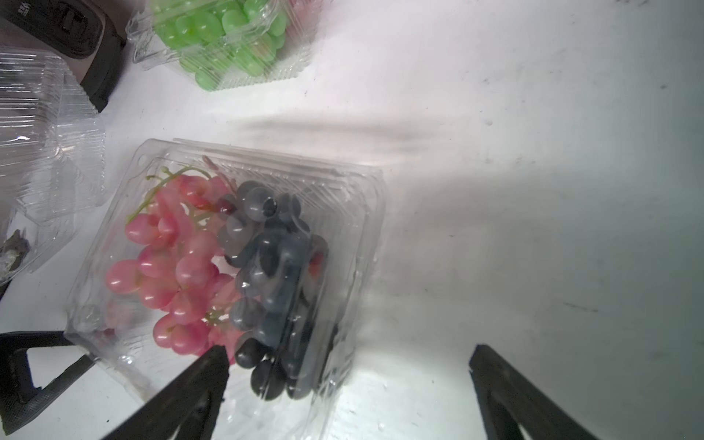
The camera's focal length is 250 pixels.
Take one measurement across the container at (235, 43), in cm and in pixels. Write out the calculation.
True span ≈ 16.0 cm
Opposite edges: (133, 45), (310, 45)
Span in the image = 310 − 133 = 177 px
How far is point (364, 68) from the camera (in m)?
0.198
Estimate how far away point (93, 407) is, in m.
0.224
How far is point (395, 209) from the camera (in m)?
0.160
